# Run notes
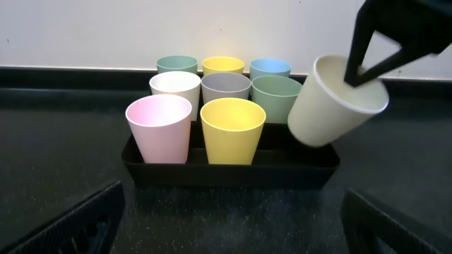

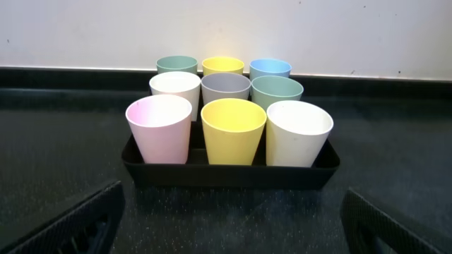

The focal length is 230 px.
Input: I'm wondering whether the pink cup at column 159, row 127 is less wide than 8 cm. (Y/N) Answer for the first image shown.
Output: Y
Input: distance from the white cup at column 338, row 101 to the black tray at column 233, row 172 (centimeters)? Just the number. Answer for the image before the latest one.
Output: 13.3
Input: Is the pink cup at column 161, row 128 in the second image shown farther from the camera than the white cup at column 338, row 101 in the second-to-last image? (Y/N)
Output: Y
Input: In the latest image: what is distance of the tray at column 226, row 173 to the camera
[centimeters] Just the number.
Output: 26.5
